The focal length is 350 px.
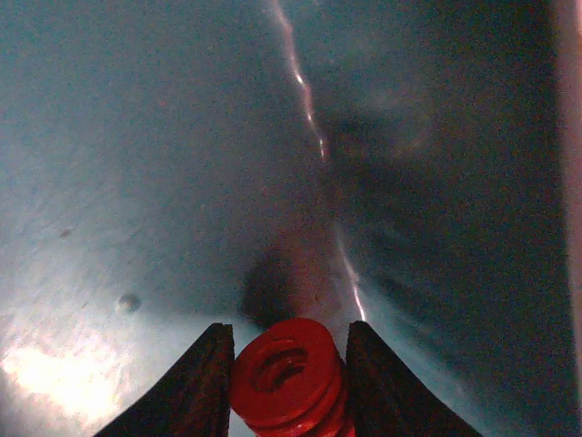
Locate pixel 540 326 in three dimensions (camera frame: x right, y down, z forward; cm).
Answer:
(4.7, 2.0, 6.5)

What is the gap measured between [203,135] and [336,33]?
4.1cm

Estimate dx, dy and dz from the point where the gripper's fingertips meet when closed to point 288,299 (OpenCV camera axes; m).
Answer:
(-0.001, -0.007, 0.016)

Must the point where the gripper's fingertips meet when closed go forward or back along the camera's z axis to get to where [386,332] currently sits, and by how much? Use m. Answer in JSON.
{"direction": "forward", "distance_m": 0.020}

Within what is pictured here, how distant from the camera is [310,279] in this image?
0.112 m

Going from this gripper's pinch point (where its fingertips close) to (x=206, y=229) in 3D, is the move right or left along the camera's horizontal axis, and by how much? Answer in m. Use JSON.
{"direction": "left", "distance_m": 0.024}

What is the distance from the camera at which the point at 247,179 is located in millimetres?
99

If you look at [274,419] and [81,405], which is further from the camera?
[81,405]

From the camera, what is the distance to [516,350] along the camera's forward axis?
0.236 feet

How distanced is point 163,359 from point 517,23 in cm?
11.1

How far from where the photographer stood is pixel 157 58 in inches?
3.36

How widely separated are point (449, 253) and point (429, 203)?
0.012 m

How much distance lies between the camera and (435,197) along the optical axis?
7.5 cm

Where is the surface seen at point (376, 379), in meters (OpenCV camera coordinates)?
(0.016, 0.029, 0.064)

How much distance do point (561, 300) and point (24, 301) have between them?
117 mm

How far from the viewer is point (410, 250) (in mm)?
90

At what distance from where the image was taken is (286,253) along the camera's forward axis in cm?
10.8

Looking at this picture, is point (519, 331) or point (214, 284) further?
point (214, 284)

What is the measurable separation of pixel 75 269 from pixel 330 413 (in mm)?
72

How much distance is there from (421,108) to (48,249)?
93mm

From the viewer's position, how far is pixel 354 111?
0.281ft

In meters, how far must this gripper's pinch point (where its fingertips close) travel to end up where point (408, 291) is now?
0.035

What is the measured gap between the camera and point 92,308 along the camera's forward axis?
9.4 cm

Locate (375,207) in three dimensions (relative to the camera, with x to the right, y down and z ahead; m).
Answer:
(0.023, -0.003, 0.095)

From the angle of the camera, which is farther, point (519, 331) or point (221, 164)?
point (221, 164)
